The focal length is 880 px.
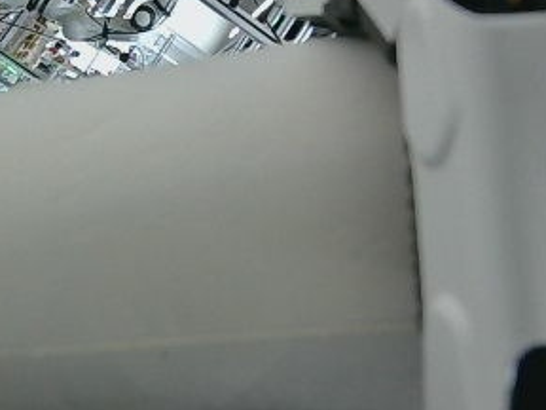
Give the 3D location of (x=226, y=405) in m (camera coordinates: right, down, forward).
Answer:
(-0.006, 0.027, 0.122)

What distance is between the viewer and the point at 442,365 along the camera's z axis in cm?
10.5

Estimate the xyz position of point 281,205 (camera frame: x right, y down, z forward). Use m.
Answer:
(0.001, 0.000, 0.119)

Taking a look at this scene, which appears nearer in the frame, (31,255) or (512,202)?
(512,202)

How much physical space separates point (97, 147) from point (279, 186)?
2.8 centimetres

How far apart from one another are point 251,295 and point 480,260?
0.106 feet

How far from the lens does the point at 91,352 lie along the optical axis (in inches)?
4.69

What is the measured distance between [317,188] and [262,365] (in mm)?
25

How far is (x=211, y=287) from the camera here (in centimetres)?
11.8

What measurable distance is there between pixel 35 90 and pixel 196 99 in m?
0.028

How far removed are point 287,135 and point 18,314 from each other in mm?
45

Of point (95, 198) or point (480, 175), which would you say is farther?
point (95, 198)

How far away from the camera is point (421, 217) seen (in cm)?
10.9

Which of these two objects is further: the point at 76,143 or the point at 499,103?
the point at 76,143

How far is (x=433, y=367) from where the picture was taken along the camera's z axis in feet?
0.354

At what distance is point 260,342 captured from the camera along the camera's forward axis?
0.118 m

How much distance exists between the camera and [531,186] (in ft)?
0.317

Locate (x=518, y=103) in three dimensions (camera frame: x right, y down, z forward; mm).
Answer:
(27, -11, 98)

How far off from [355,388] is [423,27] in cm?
4.9

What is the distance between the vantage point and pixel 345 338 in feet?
0.386

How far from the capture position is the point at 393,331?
0.118 m
